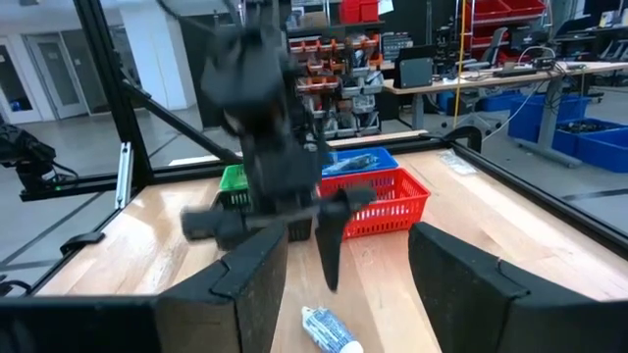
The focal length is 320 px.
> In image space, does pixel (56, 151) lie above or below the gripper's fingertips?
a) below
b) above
b
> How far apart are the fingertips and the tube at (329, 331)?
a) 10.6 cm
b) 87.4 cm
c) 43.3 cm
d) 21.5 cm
d
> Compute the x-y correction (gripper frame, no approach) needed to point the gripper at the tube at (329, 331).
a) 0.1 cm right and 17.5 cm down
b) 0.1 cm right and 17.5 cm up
a
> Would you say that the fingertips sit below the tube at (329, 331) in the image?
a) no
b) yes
a
